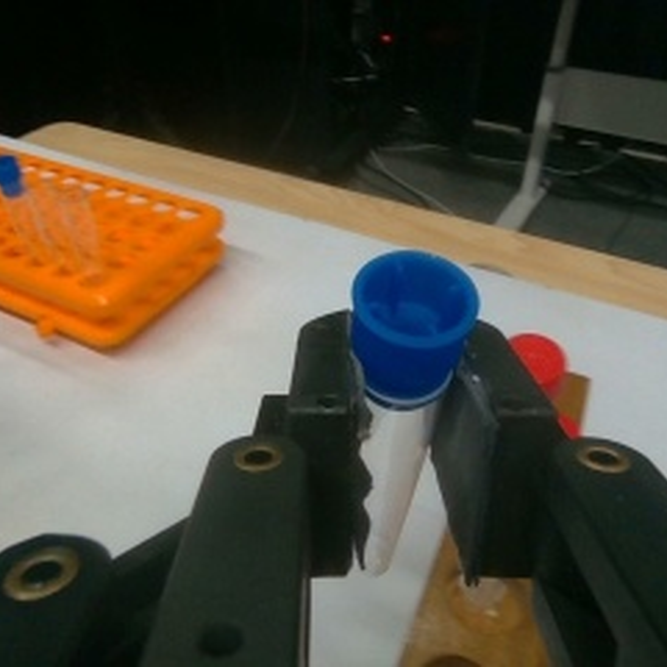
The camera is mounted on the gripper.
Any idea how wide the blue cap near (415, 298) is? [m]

0.013 m

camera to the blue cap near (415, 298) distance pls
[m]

0.073 m

